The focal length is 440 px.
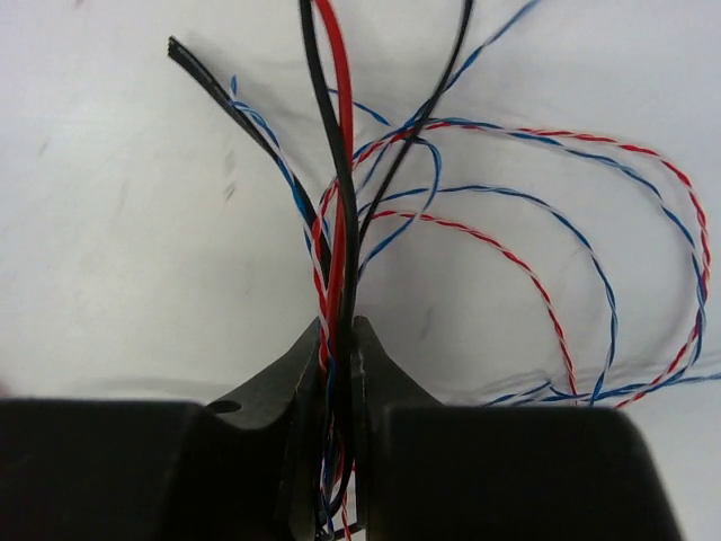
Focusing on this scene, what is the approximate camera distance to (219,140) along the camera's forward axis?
0.467ft

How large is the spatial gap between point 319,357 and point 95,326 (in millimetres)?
110

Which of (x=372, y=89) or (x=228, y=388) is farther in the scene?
(x=228, y=388)

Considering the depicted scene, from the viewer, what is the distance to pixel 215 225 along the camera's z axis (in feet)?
0.49

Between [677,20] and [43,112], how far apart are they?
195 mm

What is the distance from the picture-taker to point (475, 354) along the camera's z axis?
15.0 centimetres

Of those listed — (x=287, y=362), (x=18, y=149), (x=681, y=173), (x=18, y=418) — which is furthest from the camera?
(x=18, y=149)

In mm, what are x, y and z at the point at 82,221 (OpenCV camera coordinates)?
(-100, -20, 157)

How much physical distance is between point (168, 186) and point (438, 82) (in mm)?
94

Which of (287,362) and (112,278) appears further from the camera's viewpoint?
(112,278)

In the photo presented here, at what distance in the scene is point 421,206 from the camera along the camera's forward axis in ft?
0.46

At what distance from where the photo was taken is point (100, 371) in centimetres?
17.3

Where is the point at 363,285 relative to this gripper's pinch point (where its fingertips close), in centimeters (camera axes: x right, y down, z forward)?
(0.7, -1.4, 0.0)

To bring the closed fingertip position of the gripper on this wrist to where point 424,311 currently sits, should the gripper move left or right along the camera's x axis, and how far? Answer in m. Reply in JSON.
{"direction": "right", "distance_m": 0.028}

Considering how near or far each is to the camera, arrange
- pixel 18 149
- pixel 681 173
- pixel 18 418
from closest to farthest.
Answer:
pixel 18 418
pixel 681 173
pixel 18 149

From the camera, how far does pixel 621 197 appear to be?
0.429 feet

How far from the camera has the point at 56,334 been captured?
17.1cm

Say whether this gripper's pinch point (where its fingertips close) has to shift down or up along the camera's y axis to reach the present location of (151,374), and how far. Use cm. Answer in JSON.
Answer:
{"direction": "down", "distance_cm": 2.1}

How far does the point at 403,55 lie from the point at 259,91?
4.5cm

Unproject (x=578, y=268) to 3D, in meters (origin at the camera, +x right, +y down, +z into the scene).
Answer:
(0.068, -0.003, 0.138)

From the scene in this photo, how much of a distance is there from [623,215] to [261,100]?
4.58 inches

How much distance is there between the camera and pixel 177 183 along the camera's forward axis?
14.8cm

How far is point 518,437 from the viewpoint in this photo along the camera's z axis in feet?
0.10

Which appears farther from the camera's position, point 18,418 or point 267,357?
point 267,357

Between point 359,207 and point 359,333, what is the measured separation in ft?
0.14

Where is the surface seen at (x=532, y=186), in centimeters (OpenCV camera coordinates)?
(5.2, -2.7, 13.3)

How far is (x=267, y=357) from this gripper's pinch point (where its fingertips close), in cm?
3.3
